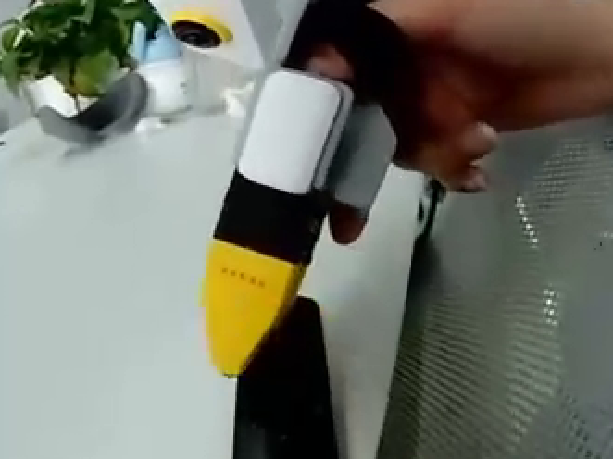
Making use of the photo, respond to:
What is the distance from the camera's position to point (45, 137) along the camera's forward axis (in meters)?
0.648

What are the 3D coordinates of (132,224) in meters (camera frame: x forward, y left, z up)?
(0.291, 0.137, 0.010)

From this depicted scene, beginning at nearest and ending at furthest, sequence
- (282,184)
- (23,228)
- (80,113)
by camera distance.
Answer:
(282,184)
(23,228)
(80,113)

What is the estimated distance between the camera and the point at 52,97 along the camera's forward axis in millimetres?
536

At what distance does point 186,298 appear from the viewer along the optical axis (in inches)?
8.36

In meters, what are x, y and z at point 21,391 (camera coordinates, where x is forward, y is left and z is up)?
(0.154, 0.153, -0.074)

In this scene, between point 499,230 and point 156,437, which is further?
point 499,230

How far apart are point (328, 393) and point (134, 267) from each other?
0.541ft

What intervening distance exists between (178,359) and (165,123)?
460mm

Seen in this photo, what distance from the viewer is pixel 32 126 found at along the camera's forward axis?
2.638ft

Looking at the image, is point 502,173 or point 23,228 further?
point 23,228

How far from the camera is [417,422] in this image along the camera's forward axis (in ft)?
0.498

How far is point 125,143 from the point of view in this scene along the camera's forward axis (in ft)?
1.616

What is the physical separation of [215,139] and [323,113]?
0.373m

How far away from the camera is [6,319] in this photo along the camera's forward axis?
20.3cm

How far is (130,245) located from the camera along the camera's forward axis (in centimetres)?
26.6

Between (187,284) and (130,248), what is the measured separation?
0.070 meters

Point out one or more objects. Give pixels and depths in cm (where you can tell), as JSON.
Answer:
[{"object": "black remote control", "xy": [286, 456], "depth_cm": 10.6}, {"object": "potted plant", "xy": [63, 30]}]
